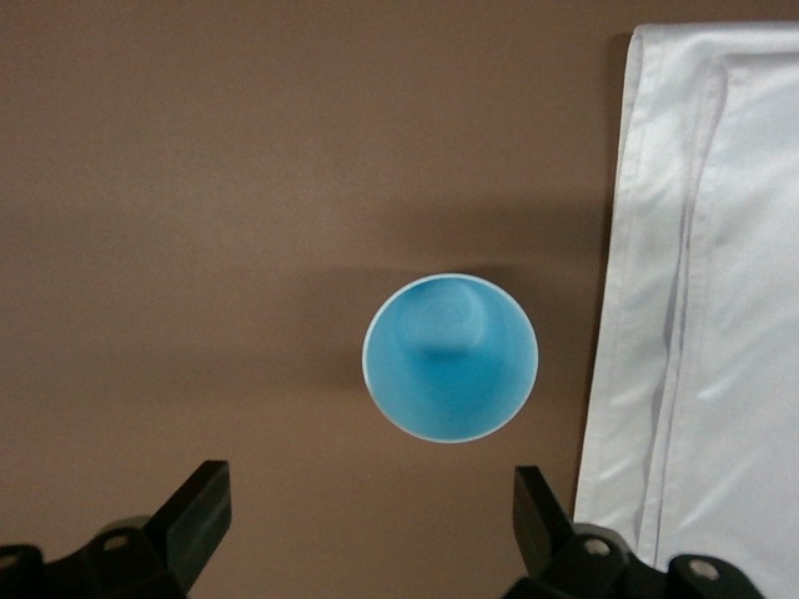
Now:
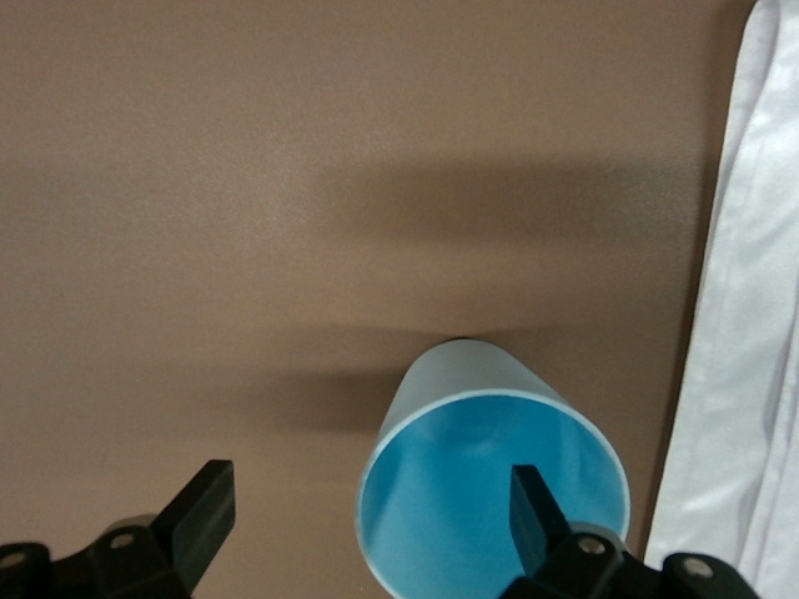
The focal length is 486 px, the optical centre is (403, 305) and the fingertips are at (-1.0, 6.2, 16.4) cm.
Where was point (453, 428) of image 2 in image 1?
[434, 345]
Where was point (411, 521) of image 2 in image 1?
[408, 395]
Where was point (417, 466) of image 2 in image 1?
[407, 368]
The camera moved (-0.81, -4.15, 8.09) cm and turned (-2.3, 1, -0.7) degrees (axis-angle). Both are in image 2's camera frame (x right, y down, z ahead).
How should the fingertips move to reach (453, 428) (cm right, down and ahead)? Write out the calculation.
Same point in image 1: (434, 345)
Lens distortion: small
With the camera's turn undone = (434, 345) rotated by (2.3, -1, 0.7) degrees = (425, 326)
Disparity in y = 326 − 428 = -102 px
Pixels from centre = 326 − 305 = 21 px
Depth = (focal length × move down − pixels from centre × move ahead) / disparity = (486 × (-4.15) − 21 × 8.09) / (-102) = (-2016.9 − 169.89) / (-102) = -2186.79 / (-102) = 21.4 cm
Right of the camera = (x − centre x) × depth / focal length = (453 − 403) × 21.4 / 486 = 2.2 cm
Down from the camera = (y − centre y) × depth / focal length = (428 − 305) × 21.4 / 486 = 5.4 cm
From the fingertips = (right, down, depth) − fingertips = (2.2, 5.4, 21.4) − (-1.0, 6.2, 16.4) = (3.2, -0.8, 5.0) cm
Would the fingertips close on that exact spot? no
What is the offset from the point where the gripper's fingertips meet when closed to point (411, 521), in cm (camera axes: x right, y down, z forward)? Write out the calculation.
Same point in image 1: (408, 395)
Lens distortion: small
With the camera's turn undone = (408, 395) rotated by (2.3, -1, 0.7) degrees = (399, 375)
Disparity in y = 375 − 521 = -146 px
Pixels from centre = 375 − 305 = 70 px
Depth = (focal length × move down − pixels from centre × move ahead) / disparity = (486 × (-4.15) − 70 × 8.09) / (-146) = (-2016.9 − 566.3) / (-146) = -2583.2 / (-146) = 17.7 cm
Right of the camera = (x − centre x) × depth / focal length = (411 − 403) × 17.7 / 486 = 0.3 cm
Down from the camera = (y − centre y) × depth / focal length = (521 − 305) × 17.7 / 486 = 7.9 cm
From the fingertips = (right, down, depth) − fingertips = (0.3, 7.9, 17.7) − (-1.0, 6.2, 16.4) = (1.3, 1.7, 1.3) cm
Would the fingertips close on that exact spot? no
